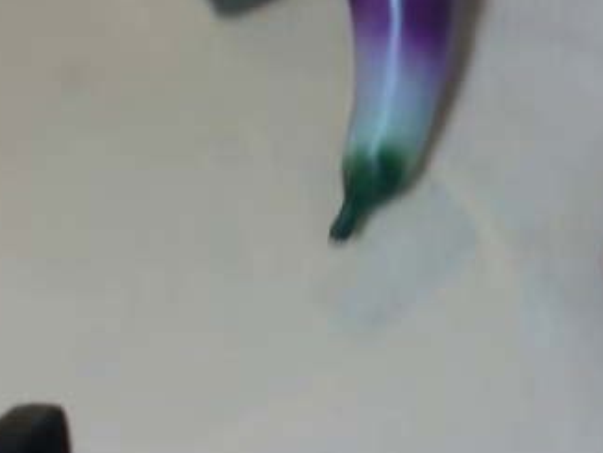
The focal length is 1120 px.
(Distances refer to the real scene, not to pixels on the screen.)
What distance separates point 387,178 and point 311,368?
0.08 metres

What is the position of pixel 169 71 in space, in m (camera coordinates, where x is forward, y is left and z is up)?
(0.461, 0.054, 0.063)

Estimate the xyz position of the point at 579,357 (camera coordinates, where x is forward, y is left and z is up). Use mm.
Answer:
(448, -111, -53)

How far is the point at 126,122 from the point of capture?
460 millimetres

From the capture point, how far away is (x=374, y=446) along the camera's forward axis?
1.471 ft

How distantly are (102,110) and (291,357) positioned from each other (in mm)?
126

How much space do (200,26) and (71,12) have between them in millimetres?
53

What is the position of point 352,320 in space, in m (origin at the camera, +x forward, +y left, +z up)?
(0.452, -0.020, -0.038)

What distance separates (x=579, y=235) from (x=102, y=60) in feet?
0.68

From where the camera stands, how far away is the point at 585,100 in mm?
454

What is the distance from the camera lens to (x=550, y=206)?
1.483ft

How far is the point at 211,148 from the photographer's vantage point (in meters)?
0.46

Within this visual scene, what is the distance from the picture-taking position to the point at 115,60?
1.516 ft

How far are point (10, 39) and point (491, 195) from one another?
8.10 inches

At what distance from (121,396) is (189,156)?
0.326 ft

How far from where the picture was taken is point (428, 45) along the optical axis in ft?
1.38

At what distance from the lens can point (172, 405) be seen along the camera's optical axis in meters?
0.45

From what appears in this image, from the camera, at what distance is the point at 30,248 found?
0.46 metres
